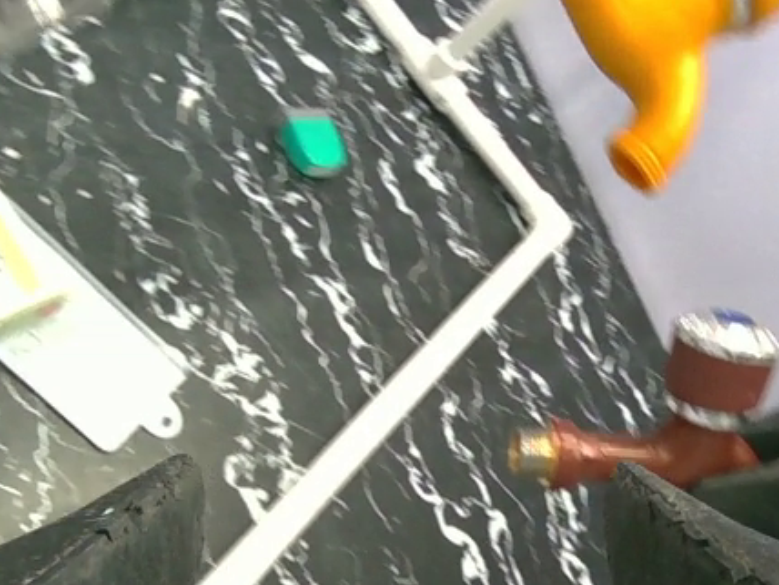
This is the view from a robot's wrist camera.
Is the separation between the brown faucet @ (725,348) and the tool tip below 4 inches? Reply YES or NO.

NO

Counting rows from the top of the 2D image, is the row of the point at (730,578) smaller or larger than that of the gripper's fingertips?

larger

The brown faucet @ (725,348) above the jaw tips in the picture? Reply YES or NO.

YES

